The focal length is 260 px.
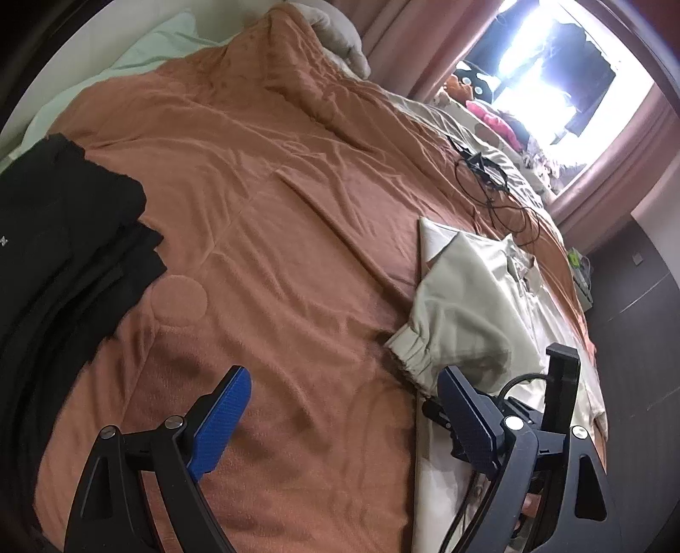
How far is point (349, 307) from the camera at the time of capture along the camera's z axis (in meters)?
0.273

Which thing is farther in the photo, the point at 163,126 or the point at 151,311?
the point at 163,126

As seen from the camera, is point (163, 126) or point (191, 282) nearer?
point (191, 282)

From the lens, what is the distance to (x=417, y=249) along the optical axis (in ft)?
1.331

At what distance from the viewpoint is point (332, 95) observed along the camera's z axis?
1.616 feet

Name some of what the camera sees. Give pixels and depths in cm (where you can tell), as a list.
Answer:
- pale beige jacket (472, 306): 25.1 cm
- elastic cuff (410, 355): 23.1 cm
- orange-brown bedspread (272, 204): 31.1 cm
- bright window (537, 99)

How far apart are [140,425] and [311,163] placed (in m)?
0.426

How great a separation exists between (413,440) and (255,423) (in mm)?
148

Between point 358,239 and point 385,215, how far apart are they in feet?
0.334

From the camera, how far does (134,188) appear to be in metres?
0.142

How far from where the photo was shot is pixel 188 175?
0.274m

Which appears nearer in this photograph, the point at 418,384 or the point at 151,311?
the point at 151,311

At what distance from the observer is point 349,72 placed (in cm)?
57.1

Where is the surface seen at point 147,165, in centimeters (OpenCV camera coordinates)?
(-26.1, -17.6, 24.8)

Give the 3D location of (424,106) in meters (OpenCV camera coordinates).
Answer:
(0.366, -0.822, 0.873)

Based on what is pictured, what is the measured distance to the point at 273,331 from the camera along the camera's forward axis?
218 millimetres

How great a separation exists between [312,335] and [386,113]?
594mm

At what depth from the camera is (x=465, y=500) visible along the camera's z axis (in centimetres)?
18.1
